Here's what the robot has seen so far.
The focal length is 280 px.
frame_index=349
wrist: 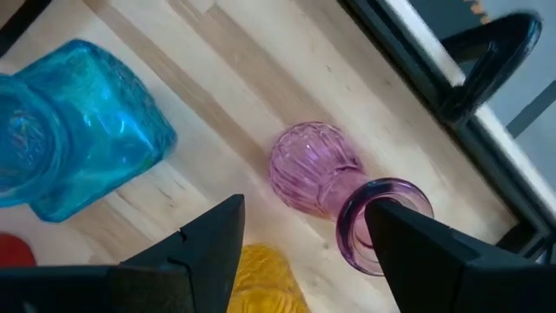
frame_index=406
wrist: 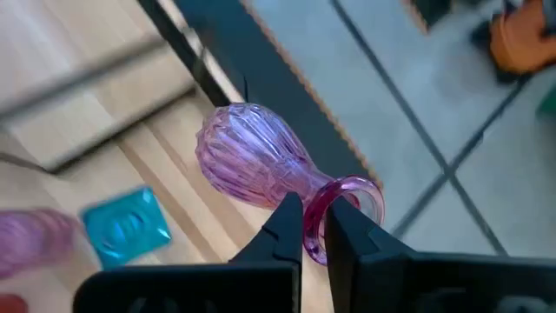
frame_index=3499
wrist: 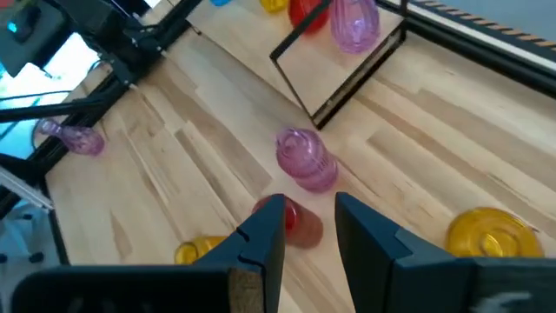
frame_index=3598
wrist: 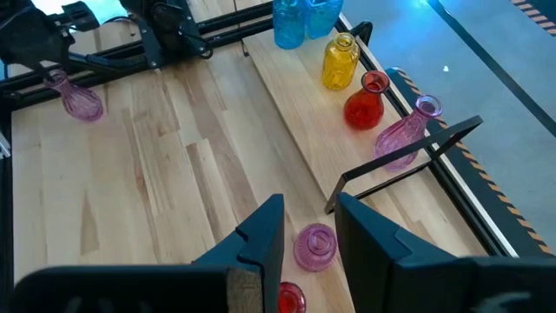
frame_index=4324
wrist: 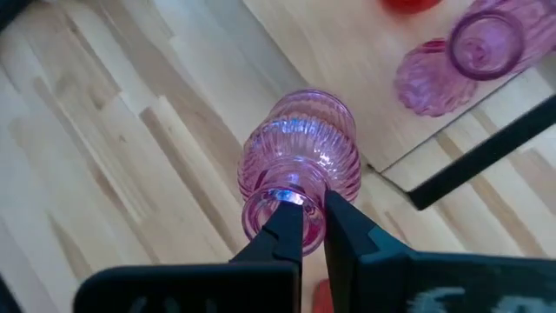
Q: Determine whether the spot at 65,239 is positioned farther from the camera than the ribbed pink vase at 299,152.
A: yes
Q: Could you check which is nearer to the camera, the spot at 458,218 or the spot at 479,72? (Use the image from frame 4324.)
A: spot at 479,72
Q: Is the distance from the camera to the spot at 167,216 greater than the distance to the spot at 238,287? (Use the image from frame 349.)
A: yes
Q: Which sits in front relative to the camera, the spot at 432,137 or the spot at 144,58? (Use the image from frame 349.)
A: spot at 144,58
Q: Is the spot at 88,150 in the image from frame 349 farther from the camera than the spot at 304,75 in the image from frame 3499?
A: no
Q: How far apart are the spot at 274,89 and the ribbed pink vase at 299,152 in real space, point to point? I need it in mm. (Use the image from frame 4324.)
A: 224
